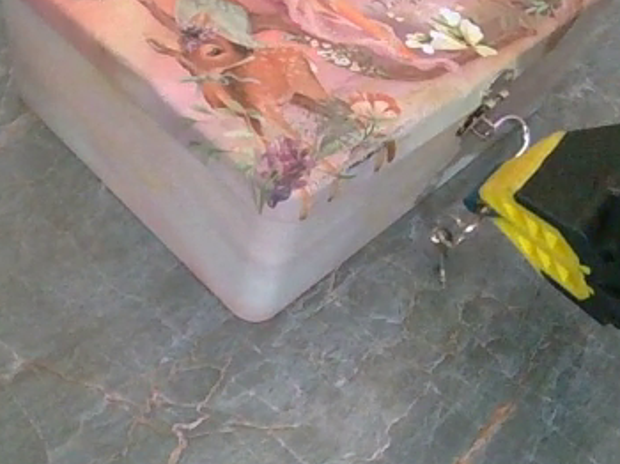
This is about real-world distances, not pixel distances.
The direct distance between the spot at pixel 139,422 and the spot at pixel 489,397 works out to 0.142m.
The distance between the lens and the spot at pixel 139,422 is 0.253m.
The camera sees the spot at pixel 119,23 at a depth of 0.252m.
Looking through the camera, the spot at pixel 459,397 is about 0.285m away.
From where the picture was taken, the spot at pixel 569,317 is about 0.321m away.
